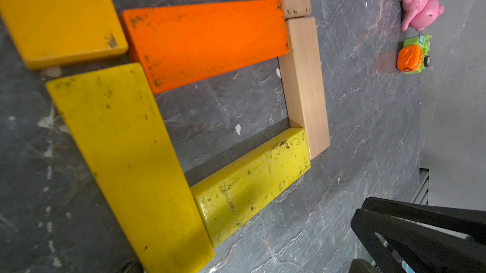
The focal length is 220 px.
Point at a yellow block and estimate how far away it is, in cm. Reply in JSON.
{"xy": [104, 102], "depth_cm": 7.5}
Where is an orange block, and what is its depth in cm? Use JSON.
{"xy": [190, 43], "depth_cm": 9.4}
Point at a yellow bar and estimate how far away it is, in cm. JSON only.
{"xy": [55, 8], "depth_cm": 6.5}
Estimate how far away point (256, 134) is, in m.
0.141
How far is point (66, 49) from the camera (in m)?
0.067
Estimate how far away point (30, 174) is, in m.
0.075
